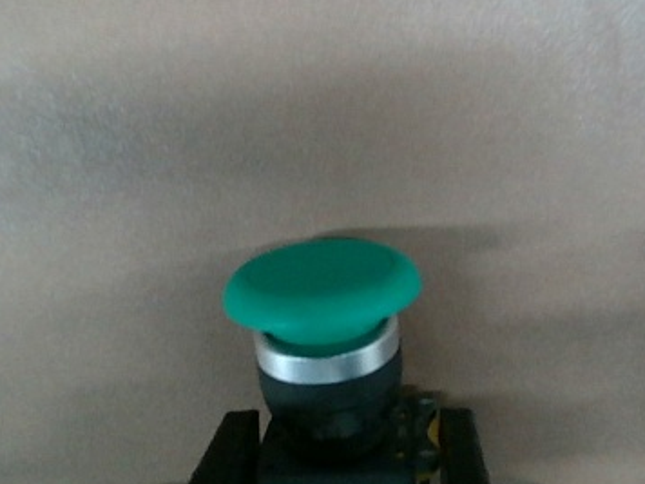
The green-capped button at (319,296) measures 1.5 inches across.
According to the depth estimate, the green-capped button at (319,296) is 5.3 inches from the camera.
